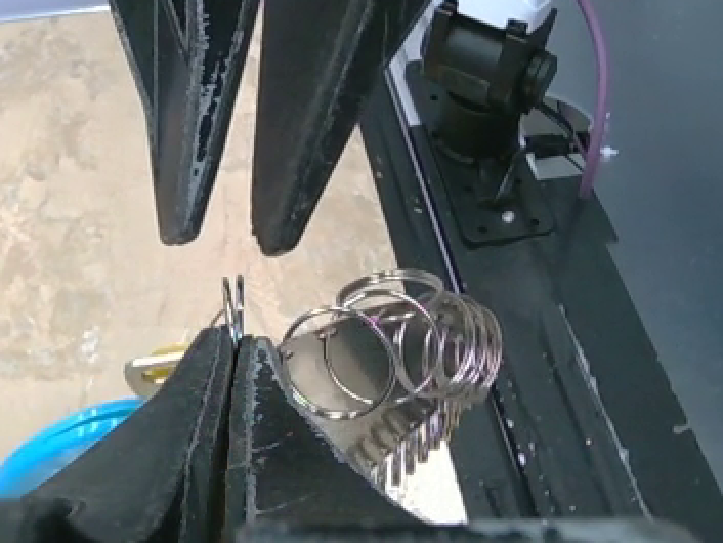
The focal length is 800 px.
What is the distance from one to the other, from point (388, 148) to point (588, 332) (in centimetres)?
21.8

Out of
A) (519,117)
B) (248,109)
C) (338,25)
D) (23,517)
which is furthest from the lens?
(248,109)

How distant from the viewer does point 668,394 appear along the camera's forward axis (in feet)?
1.78

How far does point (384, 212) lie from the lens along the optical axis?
0.63 m

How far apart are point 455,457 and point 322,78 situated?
0.41 meters

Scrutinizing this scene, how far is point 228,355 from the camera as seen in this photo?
0.13 meters

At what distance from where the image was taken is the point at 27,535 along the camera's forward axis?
0.04 metres

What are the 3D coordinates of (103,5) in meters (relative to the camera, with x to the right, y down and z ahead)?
(-0.271, -0.280, 0.800)

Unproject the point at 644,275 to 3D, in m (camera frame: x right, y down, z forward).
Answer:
(0.201, 0.002, 0.594)

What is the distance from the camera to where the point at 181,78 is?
0.14m

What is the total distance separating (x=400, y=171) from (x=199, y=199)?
1.677 feet

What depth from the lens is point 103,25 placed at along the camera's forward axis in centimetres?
73.5

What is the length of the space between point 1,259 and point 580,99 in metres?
0.49

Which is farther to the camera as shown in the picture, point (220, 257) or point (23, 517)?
point (220, 257)

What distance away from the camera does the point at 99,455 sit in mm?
88

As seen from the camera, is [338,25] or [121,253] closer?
[338,25]

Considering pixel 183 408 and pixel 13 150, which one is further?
pixel 13 150

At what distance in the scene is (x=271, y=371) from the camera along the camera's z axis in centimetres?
12.0

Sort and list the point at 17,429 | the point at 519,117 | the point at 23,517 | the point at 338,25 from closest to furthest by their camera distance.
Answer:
the point at 23,517 < the point at 338,25 < the point at 17,429 < the point at 519,117

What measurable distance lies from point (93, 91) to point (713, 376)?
21.19 inches

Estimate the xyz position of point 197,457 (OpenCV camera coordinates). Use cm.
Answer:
(-1.8, 2.1, 8.8)

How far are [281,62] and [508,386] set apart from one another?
420 mm

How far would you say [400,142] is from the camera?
2.196 ft
